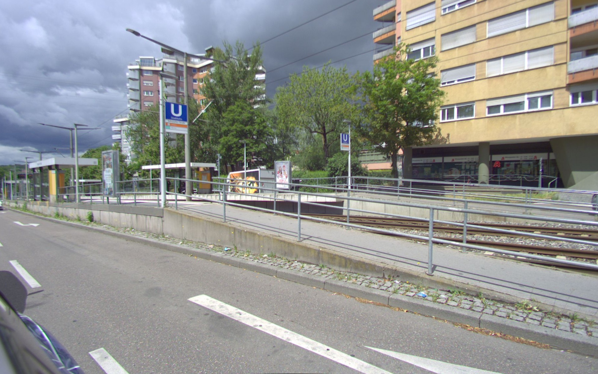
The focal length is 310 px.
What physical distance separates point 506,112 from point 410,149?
7423mm

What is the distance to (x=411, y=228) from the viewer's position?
10889 mm

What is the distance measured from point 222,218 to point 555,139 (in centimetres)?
2406

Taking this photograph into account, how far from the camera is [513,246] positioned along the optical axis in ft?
23.6

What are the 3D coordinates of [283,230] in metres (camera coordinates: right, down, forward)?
(-0.23, 0.92, 6.62)

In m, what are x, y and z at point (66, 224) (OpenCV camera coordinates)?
(-10.95, 1.78, 14.95)

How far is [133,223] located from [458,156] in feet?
85.8

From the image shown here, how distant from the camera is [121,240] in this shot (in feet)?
31.5

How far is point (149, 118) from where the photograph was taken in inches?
2510

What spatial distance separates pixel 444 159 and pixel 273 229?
84.1ft

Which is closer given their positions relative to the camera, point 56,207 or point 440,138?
point 56,207

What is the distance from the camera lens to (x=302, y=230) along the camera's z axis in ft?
21.9

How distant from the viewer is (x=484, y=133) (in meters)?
22.7

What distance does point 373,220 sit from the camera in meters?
13.5

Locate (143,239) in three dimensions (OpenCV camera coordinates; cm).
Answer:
(-431, 150, 887)

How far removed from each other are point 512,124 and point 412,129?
6.47 metres

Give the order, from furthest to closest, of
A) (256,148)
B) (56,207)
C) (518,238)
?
1. (256,148)
2. (56,207)
3. (518,238)

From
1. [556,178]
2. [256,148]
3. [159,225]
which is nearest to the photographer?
[159,225]

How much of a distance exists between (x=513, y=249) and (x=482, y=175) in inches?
749

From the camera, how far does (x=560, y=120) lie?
64.8ft

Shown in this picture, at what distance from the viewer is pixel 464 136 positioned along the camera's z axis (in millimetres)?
23724

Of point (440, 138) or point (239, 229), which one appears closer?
point (239, 229)

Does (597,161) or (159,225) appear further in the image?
(597,161)
